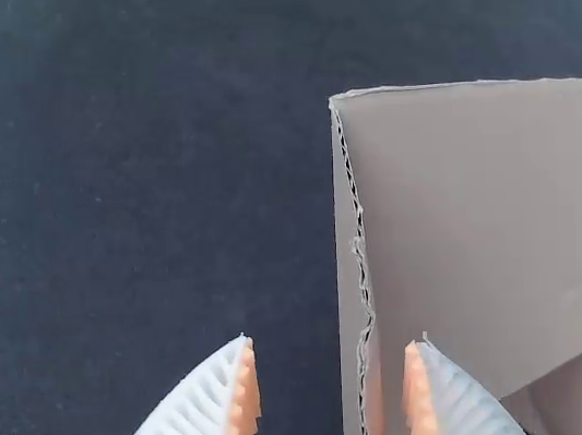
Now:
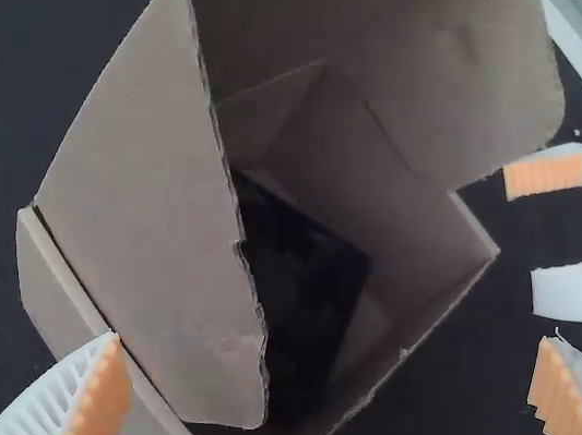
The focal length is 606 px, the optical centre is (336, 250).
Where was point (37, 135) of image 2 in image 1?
[308, 371]
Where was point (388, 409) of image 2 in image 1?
out of view
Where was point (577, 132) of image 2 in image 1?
out of view
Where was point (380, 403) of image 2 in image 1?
out of view
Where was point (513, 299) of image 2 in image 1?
out of view
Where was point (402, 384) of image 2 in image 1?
out of view
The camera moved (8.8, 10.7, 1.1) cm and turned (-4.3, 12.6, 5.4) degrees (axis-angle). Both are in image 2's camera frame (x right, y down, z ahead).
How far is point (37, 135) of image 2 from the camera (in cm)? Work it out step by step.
In image 1: (308, 371)
Lens distortion: too large to triangulate
Depth by eye ≈ 28.9 cm
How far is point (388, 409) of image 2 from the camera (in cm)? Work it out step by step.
In image 1: out of view, so can't triangulate
Depth by eye ≈ 32.4 cm
